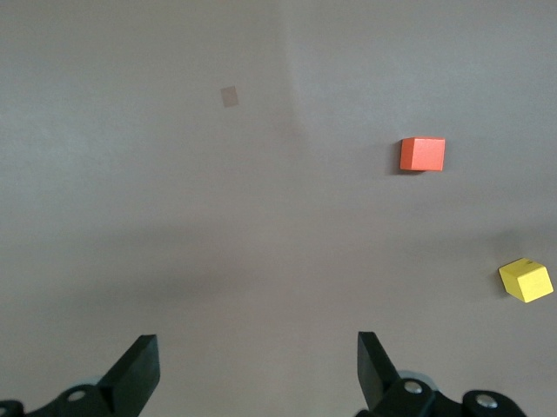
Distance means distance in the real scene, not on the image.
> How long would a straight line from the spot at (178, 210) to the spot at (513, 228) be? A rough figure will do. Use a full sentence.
From the spot at (178, 210) to the spot at (513, 228) it is 571 millimeters.
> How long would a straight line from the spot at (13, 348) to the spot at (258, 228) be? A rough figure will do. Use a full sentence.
From the spot at (13, 348) to the spot at (258, 228) it is 483 millimeters.
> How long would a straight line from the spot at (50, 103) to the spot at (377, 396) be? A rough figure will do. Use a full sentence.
From the spot at (50, 103) to the spot at (377, 396) it is 610 millimeters.
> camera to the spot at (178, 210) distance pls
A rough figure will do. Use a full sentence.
From the viewpoint of this photo, the spot at (178, 210) is 555 millimeters away.
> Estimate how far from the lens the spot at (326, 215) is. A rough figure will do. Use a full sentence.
The distance from the camera to the spot at (326, 215) is 563 millimeters.
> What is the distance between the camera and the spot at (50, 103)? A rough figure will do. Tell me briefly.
The depth of the spot at (50, 103) is 521 millimeters.
